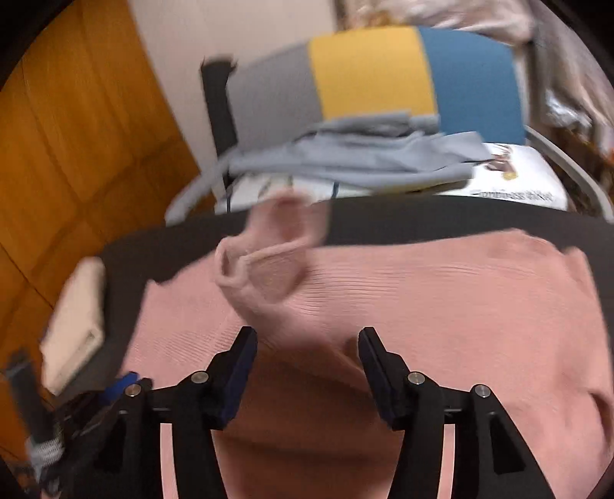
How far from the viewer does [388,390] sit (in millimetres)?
71

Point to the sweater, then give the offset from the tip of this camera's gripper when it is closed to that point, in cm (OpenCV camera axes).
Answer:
(459, 299), offset (12.4, -1.2, 3.3)

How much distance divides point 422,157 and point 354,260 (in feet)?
1.567

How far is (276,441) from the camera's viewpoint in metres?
0.132

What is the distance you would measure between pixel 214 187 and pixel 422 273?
2.460 feet

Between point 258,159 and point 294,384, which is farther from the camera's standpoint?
point 258,159

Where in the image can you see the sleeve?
[269, 268]

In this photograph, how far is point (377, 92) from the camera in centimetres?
57.1

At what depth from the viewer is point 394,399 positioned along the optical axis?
66mm

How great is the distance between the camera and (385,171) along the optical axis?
0.521 m

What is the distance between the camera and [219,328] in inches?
8.54

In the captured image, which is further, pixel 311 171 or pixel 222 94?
pixel 222 94

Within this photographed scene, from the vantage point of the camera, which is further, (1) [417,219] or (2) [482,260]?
(1) [417,219]

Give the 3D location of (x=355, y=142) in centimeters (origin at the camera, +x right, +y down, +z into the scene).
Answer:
(13.9, -35.7, 59.1)

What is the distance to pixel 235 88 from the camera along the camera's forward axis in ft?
2.299

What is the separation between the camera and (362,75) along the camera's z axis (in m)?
0.550

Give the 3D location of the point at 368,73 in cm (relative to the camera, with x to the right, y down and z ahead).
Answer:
(19.7, -61.9, 53.9)

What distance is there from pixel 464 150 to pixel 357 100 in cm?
37.3

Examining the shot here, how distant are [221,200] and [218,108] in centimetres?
50.9
